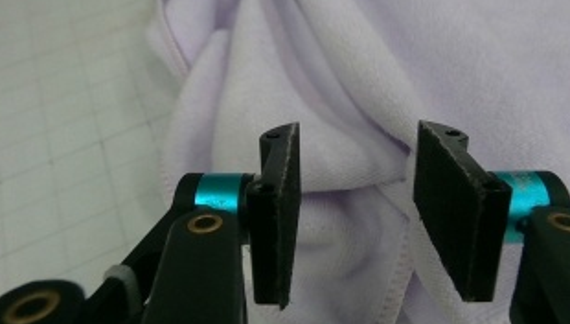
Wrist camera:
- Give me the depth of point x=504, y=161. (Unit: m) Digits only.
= 0.155
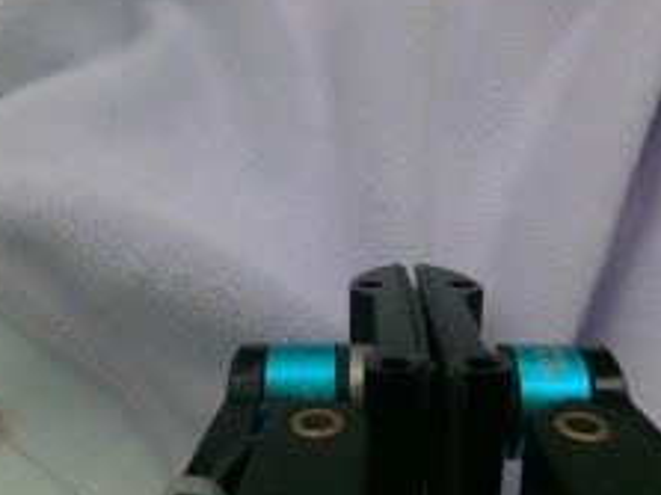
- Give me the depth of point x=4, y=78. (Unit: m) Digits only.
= 0.175
